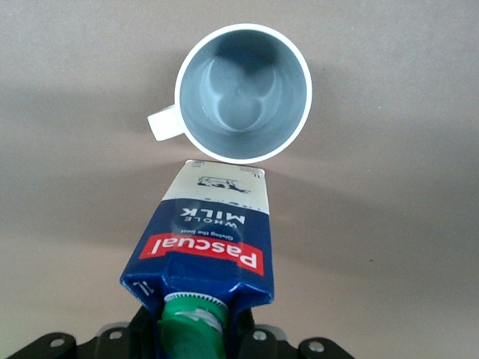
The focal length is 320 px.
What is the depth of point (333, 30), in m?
0.258
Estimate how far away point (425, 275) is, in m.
0.338
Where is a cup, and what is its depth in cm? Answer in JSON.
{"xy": [241, 107], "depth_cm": 28.1}
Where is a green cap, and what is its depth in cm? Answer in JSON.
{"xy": [192, 342], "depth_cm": 12.3}
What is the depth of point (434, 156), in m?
0.291
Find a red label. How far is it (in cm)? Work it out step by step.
Location: (243, 254)
Opposite edges: (146, 244), (262, 260)
Size in pixels = sqrt((262 - 146)^2 + (260 - 244)^2) = 117 px
True size: about 5.4 cm
Distance from the camera = focal length * true size / size in pixels = 320 * 5.4 / 117 = 14.8 cm
